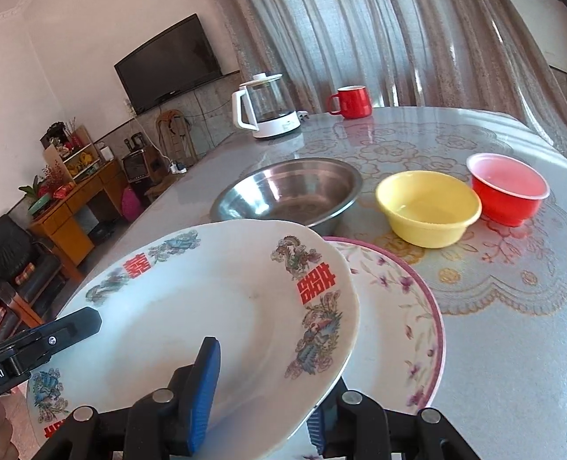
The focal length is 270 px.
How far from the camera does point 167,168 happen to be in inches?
93.10

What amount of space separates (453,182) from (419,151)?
199 millimetres

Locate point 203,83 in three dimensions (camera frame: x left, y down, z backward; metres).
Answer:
(0.591, -1.203, -1.875)

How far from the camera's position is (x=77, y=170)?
2.362 metres

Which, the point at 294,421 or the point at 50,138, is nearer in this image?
the point at 294,421

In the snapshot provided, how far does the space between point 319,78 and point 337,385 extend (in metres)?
1.925

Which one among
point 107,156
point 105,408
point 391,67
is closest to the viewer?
point 105,408

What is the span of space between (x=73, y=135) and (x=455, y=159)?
3.477m

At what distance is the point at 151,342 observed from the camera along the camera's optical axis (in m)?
0.148

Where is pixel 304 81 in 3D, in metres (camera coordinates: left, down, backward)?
(-0.164, -1.043, -1.677)

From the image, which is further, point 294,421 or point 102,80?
point 102,80

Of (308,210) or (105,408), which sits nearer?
(105,408)

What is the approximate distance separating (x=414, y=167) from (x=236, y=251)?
339 mm

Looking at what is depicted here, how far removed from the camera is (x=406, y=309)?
6.85 inches

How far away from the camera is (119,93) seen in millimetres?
2038

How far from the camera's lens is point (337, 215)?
9.90 inches

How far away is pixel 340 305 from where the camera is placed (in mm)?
110

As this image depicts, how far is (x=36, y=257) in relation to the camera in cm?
178.4

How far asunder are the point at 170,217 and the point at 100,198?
277.2cm

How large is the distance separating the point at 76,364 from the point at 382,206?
28.3 centimetres

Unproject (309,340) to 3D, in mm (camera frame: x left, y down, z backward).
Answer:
(-12, 47, -109)

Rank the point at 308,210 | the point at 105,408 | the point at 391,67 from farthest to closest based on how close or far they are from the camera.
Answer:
1. the point at 391,67
2. the point at 308,210
3. the point at 105,408

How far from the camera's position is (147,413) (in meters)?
0.056
